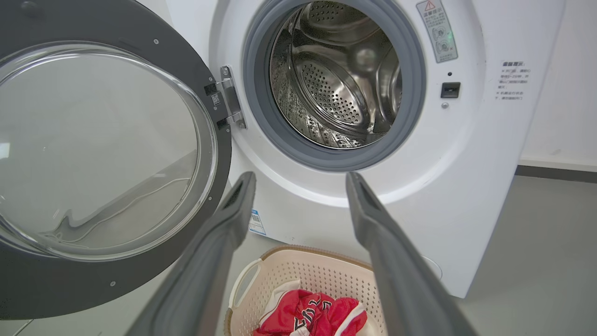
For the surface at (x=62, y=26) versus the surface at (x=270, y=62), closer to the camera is the surface at (x=62, y=26).
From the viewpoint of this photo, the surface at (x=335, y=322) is 0.462 m away.
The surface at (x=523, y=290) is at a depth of 0.509 m.
